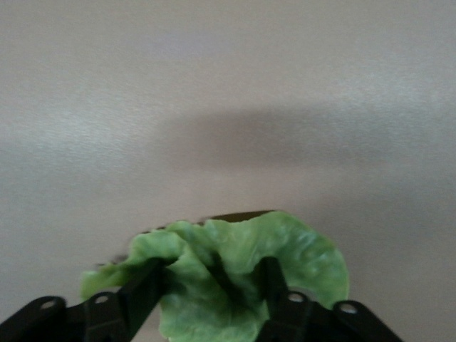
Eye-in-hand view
distance from fingertips to the lettuce? Report lengths in centimeters. Write numbers in words.
Answer: Three centimetres
